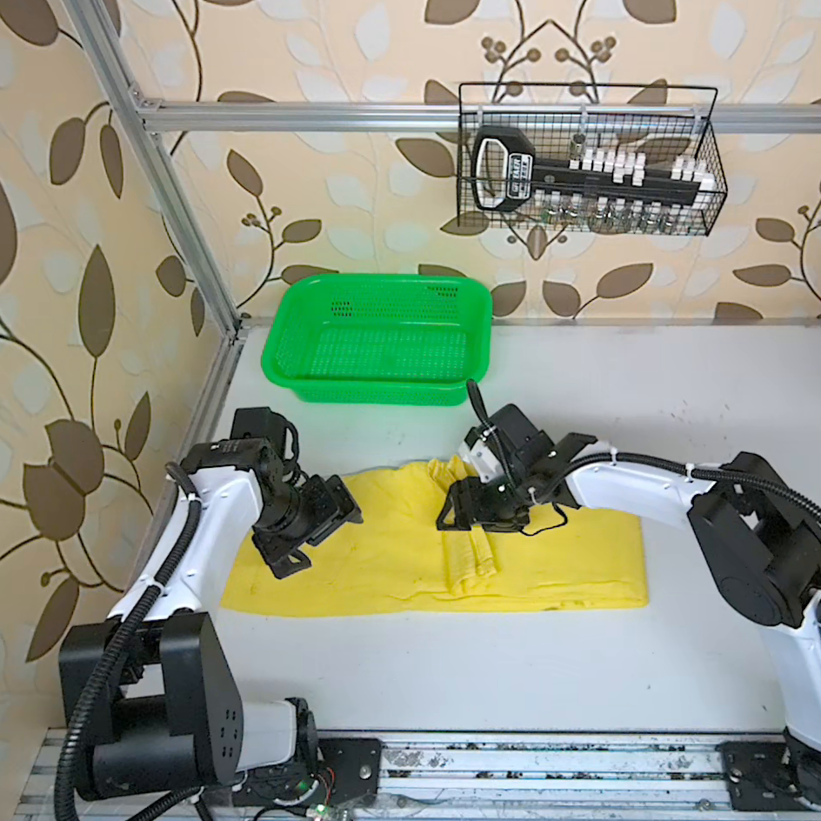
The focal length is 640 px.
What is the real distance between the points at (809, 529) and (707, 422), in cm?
52.6
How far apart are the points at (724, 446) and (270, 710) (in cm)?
77.1
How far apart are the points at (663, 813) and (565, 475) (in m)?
0.415
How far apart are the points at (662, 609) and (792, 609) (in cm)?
36.9
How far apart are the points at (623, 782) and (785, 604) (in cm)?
37.8
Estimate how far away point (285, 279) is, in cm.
119.3
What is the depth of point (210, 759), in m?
0.424
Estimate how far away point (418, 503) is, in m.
0.971
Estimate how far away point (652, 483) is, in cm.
61.2
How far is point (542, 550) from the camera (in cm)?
92.6
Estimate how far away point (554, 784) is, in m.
0.753
